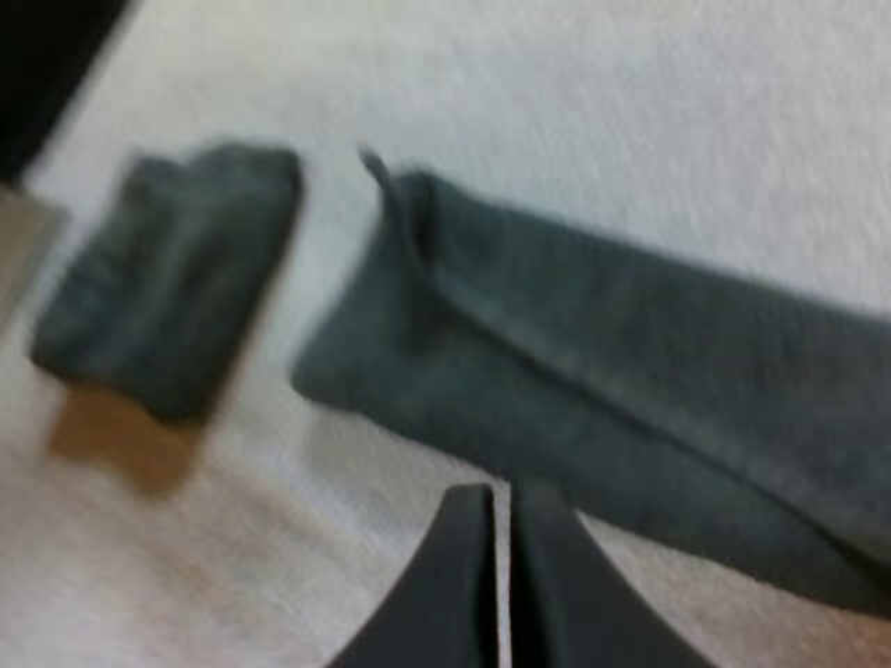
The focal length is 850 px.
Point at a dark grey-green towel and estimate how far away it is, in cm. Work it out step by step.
Pixel: (706, 409)
Endpoints: (586, 511), (670, 259)
Size in the image = √((670 - 586)² + (511 - 259)²) = 266 px
True size ≈ 10.7 cm
Depth = focal length · true size / size in the image = 850 · 10.7 / 266 = 34.2 cm
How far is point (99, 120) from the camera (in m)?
0.598
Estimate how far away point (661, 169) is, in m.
0.361
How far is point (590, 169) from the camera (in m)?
0.379
